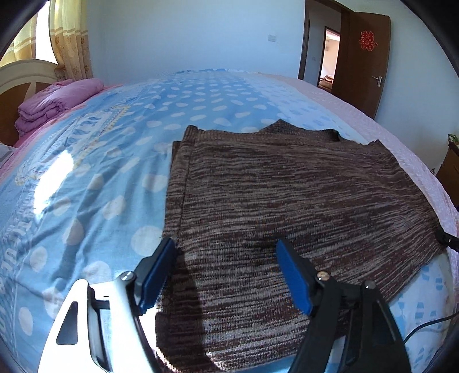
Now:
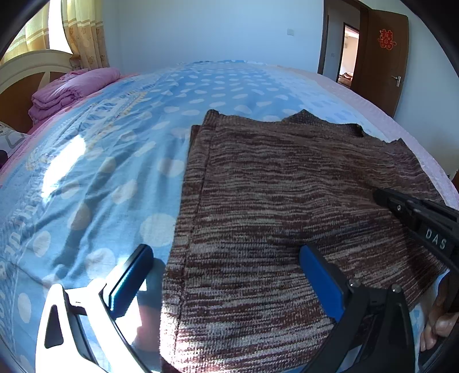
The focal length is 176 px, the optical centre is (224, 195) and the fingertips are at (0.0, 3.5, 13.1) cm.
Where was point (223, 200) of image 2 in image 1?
[202, 213]
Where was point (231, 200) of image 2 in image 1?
[209, 212]
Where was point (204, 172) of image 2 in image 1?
[184, 186]
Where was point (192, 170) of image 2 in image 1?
[174, 185]
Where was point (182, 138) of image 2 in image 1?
[165, 153]
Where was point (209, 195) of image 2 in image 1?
[190, 208]
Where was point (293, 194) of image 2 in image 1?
[267, 201]
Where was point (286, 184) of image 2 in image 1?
[260, 192]
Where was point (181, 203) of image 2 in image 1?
[166, 217]
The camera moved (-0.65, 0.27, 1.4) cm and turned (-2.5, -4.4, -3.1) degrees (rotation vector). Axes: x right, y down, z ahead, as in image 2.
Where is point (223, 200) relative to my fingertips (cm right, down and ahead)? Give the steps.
Match in image 1: (202, 213)
Lens distortion: small
Without the rotation = (202, 213) rotated by (2.5, 4.4, 3.1) degrees = (215, 204)
Disparity in x = 215 - 223 = -8 px, too small to triangulate
Estimated depth: about 12.5 cm
Right of the camera = (x - centre x) * depth / focal length = (223 - 224) * 12.5 / 176 = -0.1 cm
Down from the camera = (y - centre y) * depth / focal length = (200 - 195) * 12.5 / 176 = 0.4 cm
Offset = (right, down, depth) - fingertips = (-0.1, 0.4, 12.5) - (0.0, 3.5, 13.1) = (-0.1, -3.1, -0.6) cm
Is that point where the fingertips would close? no
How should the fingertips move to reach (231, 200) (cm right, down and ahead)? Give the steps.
Match in image 1: (209, 212)
Lens distortion: small
Without the rotation = (209, 212) rotated by (2.5, 4.4, 3.1) degrees = (222, 204)
Disparity in x = 222 - 231 = -9 px, too small to triangulate
Estimated depth: about 12.4 cm
Right of the camera = (x - centre x) * depth / focal length = (231 - 224) * 12.4 / 176 = 0.5 cm
Down from the camera = (y - centre y) * depth / focal length = (200 - 195) * 12.4 / 176 = 0.4 cm
Offset = (right, down, depth) - fingertips = (0.5, 0.4, 12.4) - (0.0, 3.5, 13.1) = (0.5, -3.1, -0.7) cm
Is that point where the fingertips would close? no
